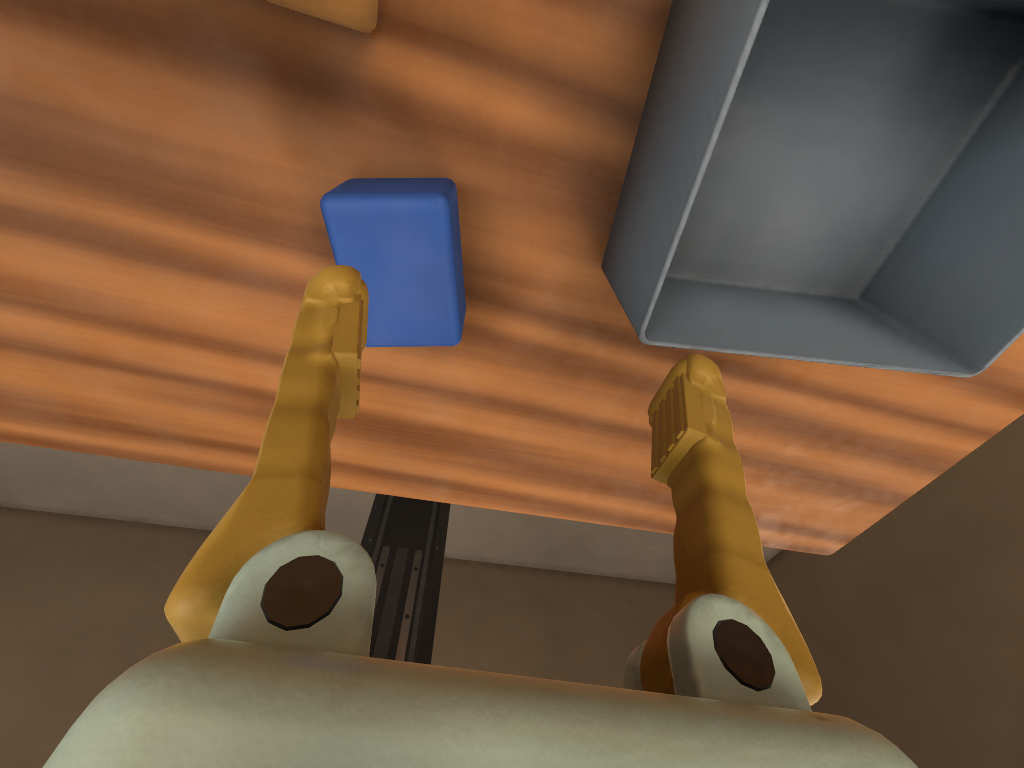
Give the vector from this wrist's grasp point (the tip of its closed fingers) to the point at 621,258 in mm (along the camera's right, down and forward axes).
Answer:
(49, -48, 55)

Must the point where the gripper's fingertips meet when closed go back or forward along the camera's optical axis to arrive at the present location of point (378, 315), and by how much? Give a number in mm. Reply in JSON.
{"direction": "forward", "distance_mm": 61}

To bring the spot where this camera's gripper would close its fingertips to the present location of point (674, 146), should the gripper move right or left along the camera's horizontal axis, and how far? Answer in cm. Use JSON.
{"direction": "right", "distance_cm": 5.6}

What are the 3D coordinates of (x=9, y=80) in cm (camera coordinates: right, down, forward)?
(-21.7, -13.1, 17.1)

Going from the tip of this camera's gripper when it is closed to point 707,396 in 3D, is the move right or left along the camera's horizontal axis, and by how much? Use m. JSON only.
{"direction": "right", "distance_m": 0.056}

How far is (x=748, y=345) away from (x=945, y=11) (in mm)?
154

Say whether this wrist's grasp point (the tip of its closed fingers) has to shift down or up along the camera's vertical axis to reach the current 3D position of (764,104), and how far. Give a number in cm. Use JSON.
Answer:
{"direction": "up", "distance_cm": 11.4}

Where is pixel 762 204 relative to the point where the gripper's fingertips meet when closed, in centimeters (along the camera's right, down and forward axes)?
(12.6, -8.0, 7.0)

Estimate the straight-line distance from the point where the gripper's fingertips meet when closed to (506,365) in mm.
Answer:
131

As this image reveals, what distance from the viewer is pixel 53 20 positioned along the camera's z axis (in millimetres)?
160

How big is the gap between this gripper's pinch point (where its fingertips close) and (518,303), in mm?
110

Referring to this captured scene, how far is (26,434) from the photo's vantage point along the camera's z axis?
0.968 feet

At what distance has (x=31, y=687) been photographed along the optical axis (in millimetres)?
1139

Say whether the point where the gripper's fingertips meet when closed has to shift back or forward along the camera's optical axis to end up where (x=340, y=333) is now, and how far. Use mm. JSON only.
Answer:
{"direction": "back", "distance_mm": 38}

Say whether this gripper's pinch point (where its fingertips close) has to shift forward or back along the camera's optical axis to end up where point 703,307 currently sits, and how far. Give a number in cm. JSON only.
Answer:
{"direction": "forward", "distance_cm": 6.4}

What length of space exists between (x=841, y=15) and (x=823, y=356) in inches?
5.45

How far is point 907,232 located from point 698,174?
0.573ft

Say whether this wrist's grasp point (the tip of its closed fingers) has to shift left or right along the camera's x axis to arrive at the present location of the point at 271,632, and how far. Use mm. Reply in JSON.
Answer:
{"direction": "left", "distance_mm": 32}

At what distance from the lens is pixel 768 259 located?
22.3 cm

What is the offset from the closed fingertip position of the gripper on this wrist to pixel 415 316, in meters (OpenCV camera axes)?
(-0.051, -0.021, 0.061)
